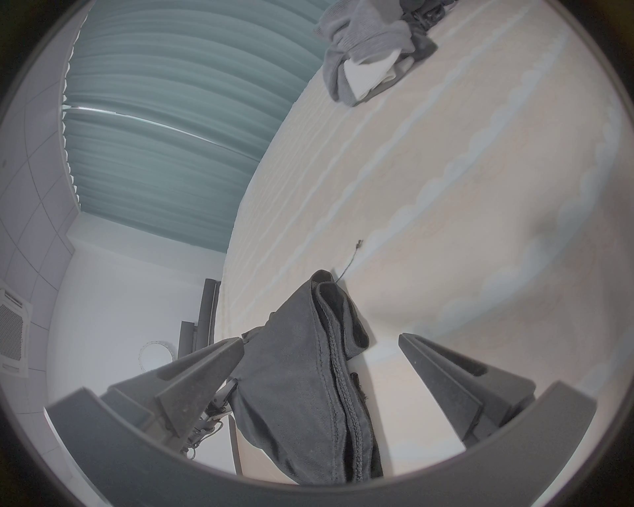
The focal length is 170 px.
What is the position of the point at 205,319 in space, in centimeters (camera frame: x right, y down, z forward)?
(-144.5, 84.6, 190.4)

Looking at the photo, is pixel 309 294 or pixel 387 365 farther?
pixel 309 294

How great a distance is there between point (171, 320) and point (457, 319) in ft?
8.815

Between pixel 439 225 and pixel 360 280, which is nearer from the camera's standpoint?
pixel 439 225

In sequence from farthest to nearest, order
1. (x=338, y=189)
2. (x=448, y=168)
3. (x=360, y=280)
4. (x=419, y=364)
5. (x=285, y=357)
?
1. (x=338, y=189)
2. (x=285, y=357)
3. (x=360, y=280)
4. (x=448, y=168)
5. (x=419, y=364)

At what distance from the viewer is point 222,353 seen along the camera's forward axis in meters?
0.068

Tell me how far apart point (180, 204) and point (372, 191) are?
7.342 ft

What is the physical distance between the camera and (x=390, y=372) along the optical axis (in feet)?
0.315

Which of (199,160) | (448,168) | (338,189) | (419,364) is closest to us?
(419,364)

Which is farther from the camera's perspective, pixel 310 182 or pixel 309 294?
pixel 310 182

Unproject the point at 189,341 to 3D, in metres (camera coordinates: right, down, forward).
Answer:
(-1.564, 1.073, 1.665)

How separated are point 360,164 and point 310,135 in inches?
9.96

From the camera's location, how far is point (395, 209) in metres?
0.127

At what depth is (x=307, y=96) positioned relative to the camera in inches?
22.90

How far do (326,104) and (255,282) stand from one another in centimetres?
46.6

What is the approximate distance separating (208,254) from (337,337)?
8.922ft

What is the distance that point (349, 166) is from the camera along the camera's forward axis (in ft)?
0.633

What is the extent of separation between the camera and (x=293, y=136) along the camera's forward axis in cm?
50.2

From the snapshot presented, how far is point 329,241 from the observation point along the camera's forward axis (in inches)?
7.48

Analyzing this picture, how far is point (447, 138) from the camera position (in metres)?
0.095

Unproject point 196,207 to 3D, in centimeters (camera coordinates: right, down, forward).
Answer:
(-138.9, -53.3, 170.7)

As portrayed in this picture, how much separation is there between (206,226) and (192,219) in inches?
7.76

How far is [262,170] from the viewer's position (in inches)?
34.54
